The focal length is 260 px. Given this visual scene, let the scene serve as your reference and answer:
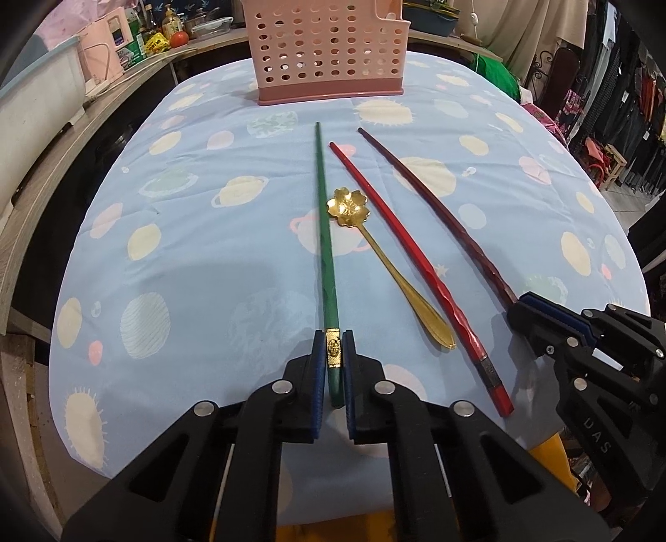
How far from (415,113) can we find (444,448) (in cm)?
29.8

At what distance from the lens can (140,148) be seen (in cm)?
23.2

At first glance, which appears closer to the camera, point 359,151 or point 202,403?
point 202,403

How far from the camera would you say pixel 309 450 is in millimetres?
103

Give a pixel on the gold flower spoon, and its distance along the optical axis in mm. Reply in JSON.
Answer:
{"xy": [348, 208], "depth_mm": 162}

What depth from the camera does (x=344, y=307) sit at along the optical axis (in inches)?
5.45

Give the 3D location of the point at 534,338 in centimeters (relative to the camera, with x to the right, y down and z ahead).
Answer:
(11.3, 3.8, 10.8)

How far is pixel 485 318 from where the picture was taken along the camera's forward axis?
0.436 feet

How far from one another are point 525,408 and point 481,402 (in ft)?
0.118

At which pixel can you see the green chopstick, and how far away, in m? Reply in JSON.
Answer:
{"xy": [323, 232], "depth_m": 0.159}

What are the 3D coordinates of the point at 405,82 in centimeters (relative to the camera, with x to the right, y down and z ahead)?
(10.3, -27.1, 28.7)

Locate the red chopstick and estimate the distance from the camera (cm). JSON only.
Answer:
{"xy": [424, 266], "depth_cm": 14.5}

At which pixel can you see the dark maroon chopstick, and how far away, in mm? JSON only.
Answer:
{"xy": [433, 195], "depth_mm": 175}

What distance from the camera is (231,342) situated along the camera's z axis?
128mm

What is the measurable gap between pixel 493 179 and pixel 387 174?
0.341ft

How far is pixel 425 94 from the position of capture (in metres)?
0.269

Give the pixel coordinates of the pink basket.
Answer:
(329, 45)

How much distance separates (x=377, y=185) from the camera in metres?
0.182

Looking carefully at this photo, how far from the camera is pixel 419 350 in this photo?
12.6 centimetres

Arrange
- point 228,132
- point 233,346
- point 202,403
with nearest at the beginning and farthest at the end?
1. point 202,403
2. point 233,346
3. point 228,132

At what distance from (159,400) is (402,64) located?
1.307 feet

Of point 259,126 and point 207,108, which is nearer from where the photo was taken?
point 259,126

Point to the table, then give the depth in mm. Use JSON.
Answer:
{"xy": [166, 250], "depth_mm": 157}
